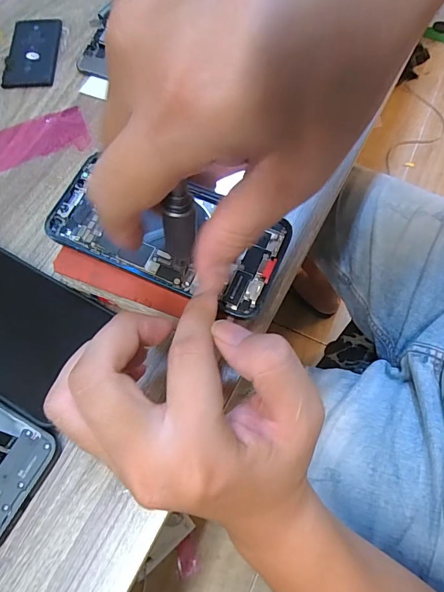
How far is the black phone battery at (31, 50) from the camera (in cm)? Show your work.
Edge pixels: (31, 19), (31, 87)
Actual size ≈ 6.3 cm
Size in pixels = 87 - 19 = 68 px
Focal length ≈ 390 px
Depth = focal length × actual size / size in pixels = 390 × 6.3 / 68 = 36.1 cm
